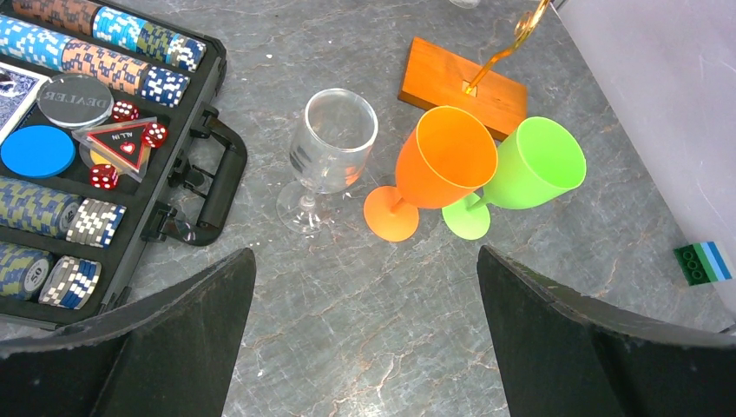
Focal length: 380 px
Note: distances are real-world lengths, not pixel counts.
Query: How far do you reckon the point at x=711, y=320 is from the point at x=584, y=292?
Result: My estimate is 25.5 centimeters.
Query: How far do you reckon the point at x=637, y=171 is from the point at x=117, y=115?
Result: My estimate is 79.6 centimeters.
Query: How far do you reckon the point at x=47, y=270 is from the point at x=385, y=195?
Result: My estimate is 34.1 centimeters.
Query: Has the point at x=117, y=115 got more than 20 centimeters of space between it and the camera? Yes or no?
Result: Yes.
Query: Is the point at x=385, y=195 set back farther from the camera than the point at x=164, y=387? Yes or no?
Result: Yes.
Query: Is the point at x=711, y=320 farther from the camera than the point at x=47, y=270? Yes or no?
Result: Yes.
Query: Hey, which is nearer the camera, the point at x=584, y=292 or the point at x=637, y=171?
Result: It looks like the point at x=584, y=292 is nearer.
